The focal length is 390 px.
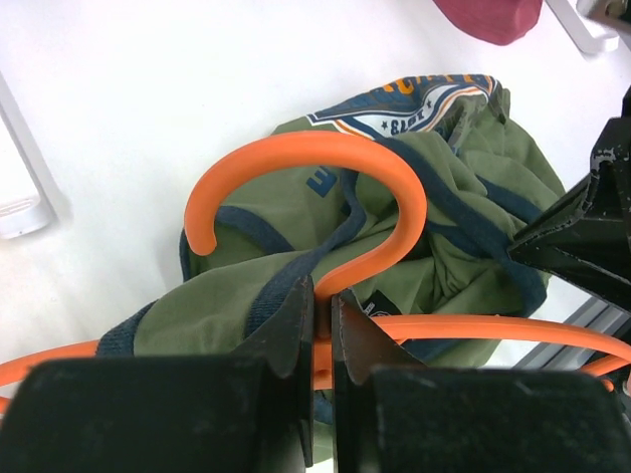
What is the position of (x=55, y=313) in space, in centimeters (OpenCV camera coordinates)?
(-16.3, 4.9, 24.5)

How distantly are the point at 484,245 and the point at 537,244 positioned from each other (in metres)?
0.039

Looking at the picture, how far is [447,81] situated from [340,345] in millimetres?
301

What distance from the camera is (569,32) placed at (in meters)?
0.486

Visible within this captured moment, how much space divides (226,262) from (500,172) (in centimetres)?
25.0

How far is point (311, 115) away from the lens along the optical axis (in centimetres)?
31.5

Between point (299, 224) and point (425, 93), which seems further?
point (425, 93)

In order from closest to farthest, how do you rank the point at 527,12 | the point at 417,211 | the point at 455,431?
1. the point at 455,431
2. the point at 417,211
3. the point at 527,12

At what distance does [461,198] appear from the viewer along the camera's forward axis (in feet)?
0.795

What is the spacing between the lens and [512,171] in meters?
0.342

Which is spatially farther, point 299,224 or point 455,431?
point 299,224

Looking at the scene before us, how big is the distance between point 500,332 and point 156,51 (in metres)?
0.320

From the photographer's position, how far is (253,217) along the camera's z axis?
245mm

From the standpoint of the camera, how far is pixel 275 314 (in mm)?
104

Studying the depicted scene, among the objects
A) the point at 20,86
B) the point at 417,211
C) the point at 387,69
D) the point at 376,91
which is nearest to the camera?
the point at 417,211

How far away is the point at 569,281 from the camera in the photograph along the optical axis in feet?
0.704

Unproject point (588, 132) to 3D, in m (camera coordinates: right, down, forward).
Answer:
(0.316, -0.121, 0.446)

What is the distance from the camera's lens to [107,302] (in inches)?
10.06

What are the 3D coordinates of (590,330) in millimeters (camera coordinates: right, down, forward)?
(119, 41, 166)

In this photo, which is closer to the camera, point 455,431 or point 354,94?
point 455,431

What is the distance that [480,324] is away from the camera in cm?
15.1

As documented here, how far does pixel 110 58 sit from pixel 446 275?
0.996 ft

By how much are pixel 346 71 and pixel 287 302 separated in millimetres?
308
